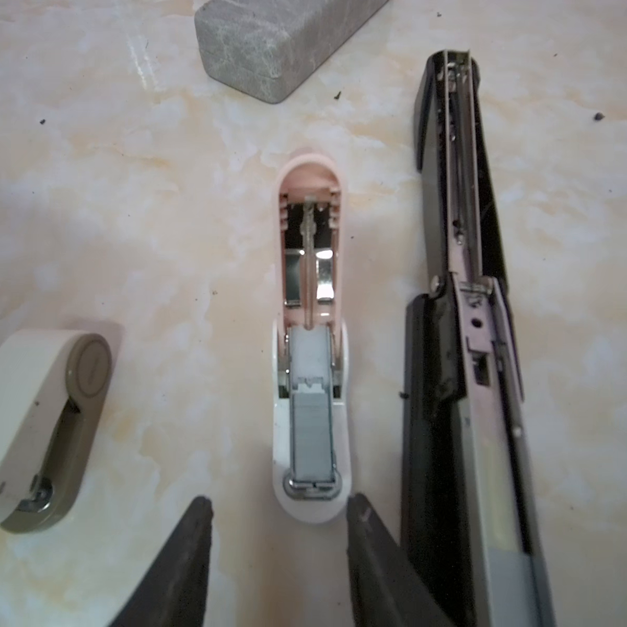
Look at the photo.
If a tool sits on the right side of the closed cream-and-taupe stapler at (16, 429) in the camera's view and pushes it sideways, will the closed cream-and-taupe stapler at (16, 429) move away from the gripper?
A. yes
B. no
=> A
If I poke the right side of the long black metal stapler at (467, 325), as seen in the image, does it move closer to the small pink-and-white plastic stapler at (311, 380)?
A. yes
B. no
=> A
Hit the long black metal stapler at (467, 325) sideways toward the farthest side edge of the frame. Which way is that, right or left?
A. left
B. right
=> A
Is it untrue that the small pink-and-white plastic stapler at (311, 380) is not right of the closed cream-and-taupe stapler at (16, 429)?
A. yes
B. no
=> A
